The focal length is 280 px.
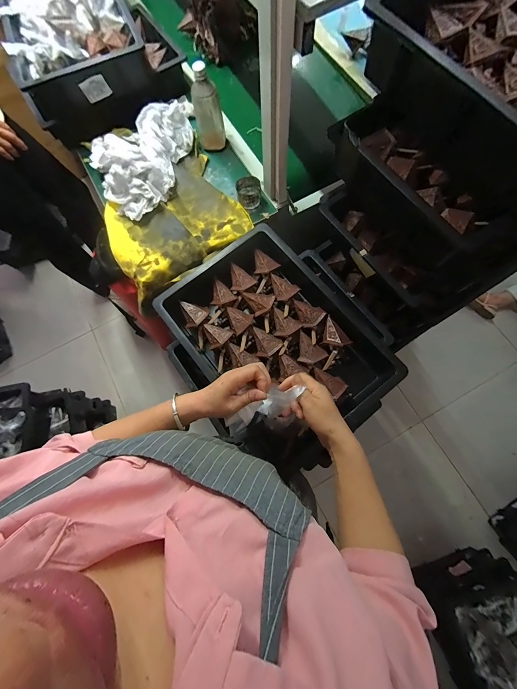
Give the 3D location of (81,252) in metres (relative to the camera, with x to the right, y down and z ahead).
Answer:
(-1.016, -0.526, 1.599)

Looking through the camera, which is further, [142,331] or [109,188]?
[142,331]

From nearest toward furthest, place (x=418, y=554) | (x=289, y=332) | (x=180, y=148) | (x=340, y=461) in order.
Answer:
(x=340, y=461) → (x=289, y=332) → (x=180, y=148) → (x=418, y=554)

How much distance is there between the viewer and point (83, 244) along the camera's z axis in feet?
5.096

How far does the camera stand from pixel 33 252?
1.510 m

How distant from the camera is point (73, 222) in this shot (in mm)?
1456

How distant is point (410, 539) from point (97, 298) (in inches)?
74.04

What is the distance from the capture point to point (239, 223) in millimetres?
737

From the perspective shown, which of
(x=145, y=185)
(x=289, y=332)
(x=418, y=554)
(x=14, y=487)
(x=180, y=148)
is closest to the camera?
(x=14, y=487)

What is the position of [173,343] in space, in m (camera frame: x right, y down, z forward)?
(-0.207, -0.001, 0.678)

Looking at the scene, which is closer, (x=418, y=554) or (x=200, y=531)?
(x=200, y=531)

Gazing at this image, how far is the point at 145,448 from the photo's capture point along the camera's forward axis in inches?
11.38

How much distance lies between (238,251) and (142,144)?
453mm

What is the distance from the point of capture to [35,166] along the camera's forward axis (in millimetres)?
1178

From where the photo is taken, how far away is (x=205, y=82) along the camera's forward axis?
0.650m

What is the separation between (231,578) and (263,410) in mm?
275

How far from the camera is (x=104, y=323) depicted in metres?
1.449

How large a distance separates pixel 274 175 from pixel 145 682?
795mm

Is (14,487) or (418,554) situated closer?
(14,487)

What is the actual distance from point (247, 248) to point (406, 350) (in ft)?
3.537

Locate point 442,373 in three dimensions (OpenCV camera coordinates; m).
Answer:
(0.834, 0.129, 1.265)

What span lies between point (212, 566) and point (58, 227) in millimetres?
1770

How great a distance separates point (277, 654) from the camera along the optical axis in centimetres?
16.0
